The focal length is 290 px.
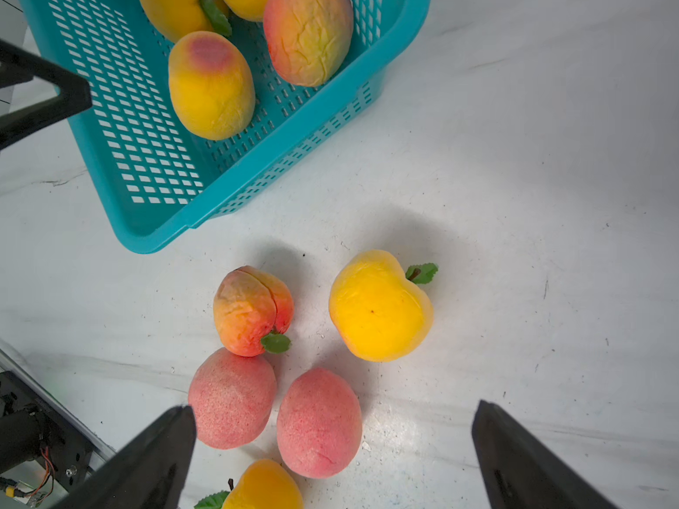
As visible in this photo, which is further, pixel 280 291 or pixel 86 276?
pixel 86 276

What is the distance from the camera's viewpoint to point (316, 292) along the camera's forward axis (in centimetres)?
28.7

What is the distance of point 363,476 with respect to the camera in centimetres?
27.4

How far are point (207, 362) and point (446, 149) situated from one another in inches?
10.67

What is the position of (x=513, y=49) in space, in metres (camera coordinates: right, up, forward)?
(0.139, 0.153, 0.239)

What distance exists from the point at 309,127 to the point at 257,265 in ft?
0.54

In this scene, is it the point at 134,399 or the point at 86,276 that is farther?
the point at 86,276

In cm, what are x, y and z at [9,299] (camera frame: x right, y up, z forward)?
(-49.6, -6.3, 42.5)

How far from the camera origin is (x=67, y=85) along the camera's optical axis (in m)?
0.16

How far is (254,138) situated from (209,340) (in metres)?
0.21

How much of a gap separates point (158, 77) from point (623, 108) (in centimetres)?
43.9

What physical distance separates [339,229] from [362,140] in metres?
0.08

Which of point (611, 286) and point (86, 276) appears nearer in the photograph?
point (611, 286)

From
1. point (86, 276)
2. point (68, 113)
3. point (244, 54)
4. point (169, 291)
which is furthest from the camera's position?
point (86, 276)

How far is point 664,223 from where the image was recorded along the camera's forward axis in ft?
0.70

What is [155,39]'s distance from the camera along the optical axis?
0.34m

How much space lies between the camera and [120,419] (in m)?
0.36

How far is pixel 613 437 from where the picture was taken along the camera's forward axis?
0.22 metres

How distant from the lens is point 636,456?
8.59 inches

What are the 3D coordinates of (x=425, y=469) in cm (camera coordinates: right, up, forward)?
(7.5, -17.5, 25.8)

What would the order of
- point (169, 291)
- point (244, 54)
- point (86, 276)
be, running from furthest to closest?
point (86, 276), point (169, 291), point (244, 54)

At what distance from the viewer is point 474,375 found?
24.7 centimetres
